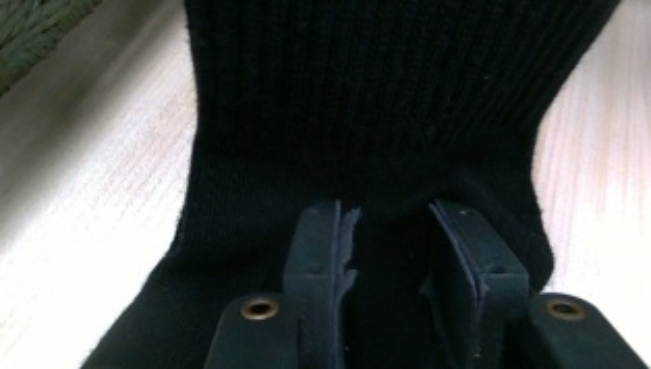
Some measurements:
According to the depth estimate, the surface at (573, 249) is 12.7cm from the camera.
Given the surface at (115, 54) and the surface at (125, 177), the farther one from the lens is the surface at (115, 54).
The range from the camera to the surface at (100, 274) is 10.3cm.
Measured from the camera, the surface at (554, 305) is 6.7cm away.
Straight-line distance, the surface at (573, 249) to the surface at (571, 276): 0.9cm.
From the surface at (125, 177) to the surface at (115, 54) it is 4.3cm.
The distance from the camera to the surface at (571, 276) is 12.2cm.
